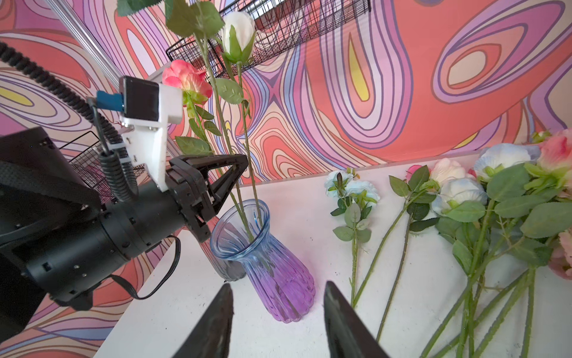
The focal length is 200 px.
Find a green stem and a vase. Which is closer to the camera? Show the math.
Green stem: pixel (410, 220), depth ~ 40.1 cm
Vase: pixel (281, 277), depth ~ 32.3 cm
Comparison: 32.3 < 40.1
Answer: vase
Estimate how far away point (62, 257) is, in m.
0.152
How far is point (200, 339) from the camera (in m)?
0.063
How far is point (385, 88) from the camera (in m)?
0.483
